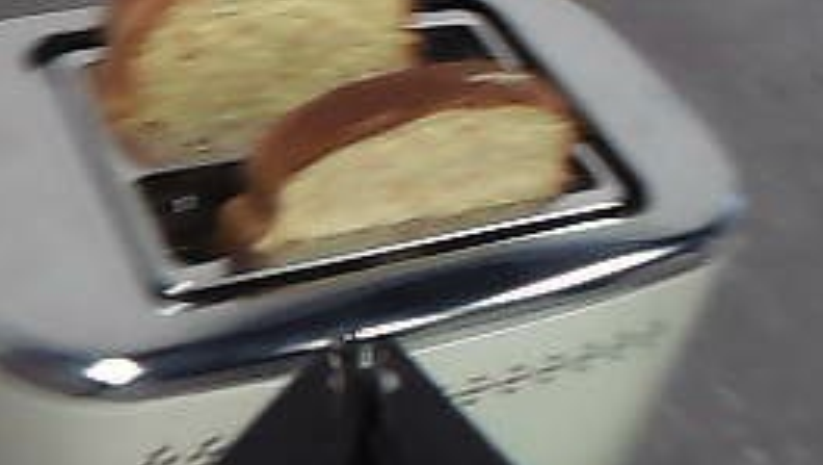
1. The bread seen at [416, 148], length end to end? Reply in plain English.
A ruler laid along the bread seen at [416, 148] would read about 3.8 inches.
